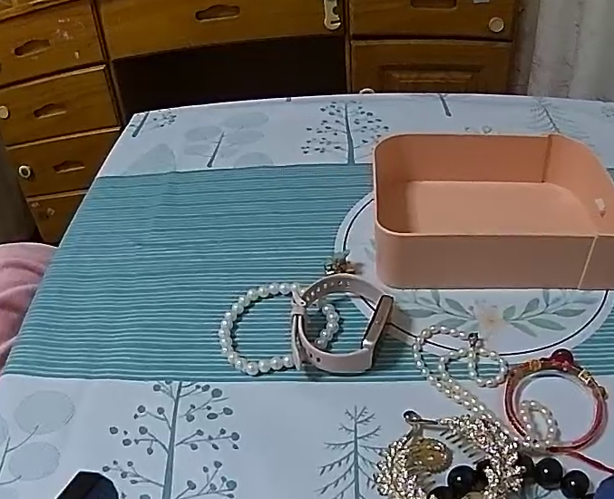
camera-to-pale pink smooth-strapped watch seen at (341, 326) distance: 34 cm.
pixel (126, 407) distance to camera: 31 cm.
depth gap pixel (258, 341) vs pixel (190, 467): 6 cm.
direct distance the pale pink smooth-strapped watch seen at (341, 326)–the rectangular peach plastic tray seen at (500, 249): 11 cm.
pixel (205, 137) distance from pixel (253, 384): 31 cm.
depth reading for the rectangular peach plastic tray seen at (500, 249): 33 cm.
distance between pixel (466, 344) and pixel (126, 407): 21 cm.
